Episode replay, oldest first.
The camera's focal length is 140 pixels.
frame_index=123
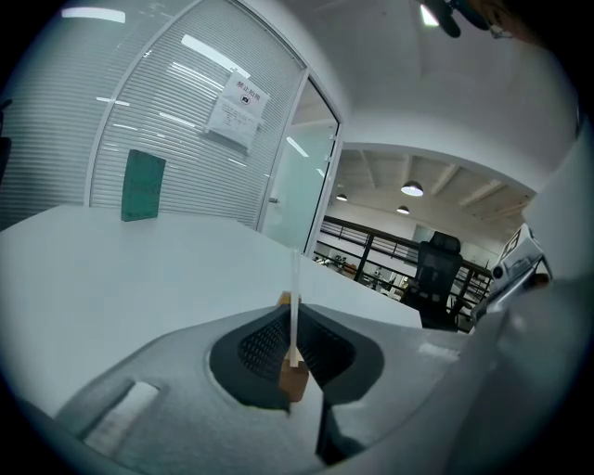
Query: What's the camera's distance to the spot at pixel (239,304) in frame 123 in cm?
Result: Its depth is about 20.1 cm.
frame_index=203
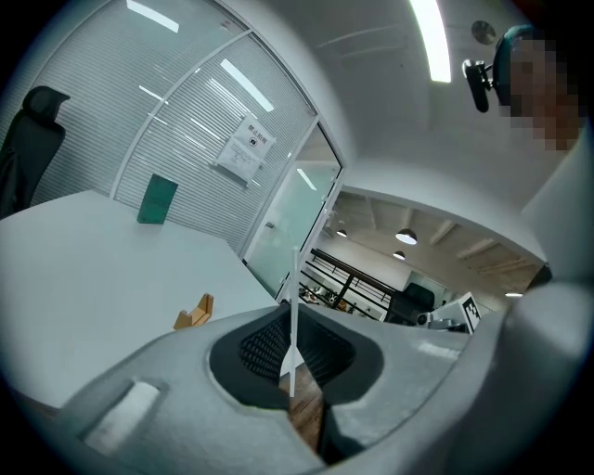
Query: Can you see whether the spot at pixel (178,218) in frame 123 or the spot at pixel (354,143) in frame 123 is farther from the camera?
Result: The spot at pixel (354,143) in frame 123 is the more distant one.
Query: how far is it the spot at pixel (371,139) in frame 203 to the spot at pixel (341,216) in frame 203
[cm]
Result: About 433.7 cm apart.
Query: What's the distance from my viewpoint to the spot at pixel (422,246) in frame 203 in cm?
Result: Somewhere near 467.6 cm.
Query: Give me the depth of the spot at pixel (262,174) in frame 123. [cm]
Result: 104.0 cm or so.
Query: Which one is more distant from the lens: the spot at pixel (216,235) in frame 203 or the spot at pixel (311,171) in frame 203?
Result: The spot at pixel (311,171) in frame 203.
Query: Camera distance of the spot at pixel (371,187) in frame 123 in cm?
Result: Its depth is about 552.3 cm.
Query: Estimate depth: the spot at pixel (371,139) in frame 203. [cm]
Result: Close to 215.6 cm.
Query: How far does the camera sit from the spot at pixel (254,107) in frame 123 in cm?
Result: About 75.7 cm.
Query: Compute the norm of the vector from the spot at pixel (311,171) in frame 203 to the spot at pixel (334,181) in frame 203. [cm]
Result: Approximately 45.9 cm.
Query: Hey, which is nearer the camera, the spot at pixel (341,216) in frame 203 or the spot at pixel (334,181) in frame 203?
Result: Pretty sure it's the spot at pixel (334,181) in frame 203.
